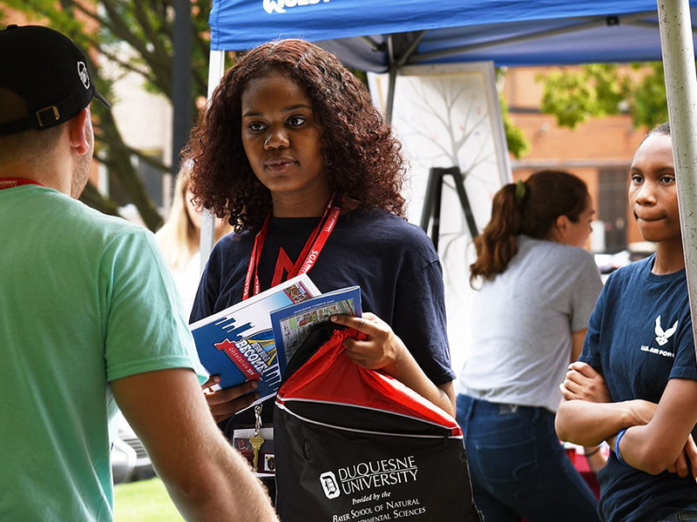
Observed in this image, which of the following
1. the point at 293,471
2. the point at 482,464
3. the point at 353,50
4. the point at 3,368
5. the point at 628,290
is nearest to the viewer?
the point at 3,368

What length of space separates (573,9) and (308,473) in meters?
1.79

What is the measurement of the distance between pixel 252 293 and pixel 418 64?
3.31m

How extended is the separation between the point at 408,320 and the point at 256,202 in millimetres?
585

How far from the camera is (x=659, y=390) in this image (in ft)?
7.30

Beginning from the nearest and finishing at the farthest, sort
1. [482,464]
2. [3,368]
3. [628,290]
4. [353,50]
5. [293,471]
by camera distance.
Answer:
1. [3,368]
2. [293,471]
3. [628,290]
4. [482,464]
5. [353,50]

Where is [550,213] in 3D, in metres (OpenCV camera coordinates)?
(0.83, -0.20, 3.91)

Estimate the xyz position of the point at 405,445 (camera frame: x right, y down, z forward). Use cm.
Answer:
(13, 40, 208)

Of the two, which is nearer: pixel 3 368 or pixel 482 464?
pixel 3 368

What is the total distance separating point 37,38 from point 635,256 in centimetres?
1456

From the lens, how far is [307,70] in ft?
7.74

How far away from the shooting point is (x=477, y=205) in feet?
17.4

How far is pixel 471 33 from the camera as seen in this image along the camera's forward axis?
5109 mm

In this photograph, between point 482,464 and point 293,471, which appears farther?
point 482,464

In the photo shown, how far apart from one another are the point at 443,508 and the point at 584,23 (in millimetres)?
3551

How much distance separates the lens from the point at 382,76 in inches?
210

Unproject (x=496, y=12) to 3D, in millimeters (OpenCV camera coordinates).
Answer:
(479, -807, 3070)

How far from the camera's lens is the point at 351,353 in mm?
2094

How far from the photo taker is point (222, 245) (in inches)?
98.7

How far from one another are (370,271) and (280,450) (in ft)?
1.55

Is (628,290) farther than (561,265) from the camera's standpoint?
No

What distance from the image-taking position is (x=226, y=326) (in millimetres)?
2045

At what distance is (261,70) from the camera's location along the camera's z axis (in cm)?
238
